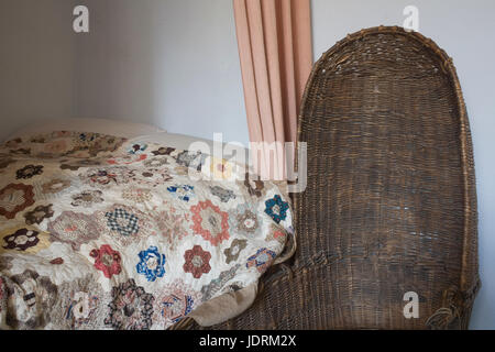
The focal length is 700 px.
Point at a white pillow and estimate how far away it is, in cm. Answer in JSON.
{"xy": [89, 127], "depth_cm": 259.1}
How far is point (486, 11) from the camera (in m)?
2.173
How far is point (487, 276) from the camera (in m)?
2.224
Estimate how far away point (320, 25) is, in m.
2.510
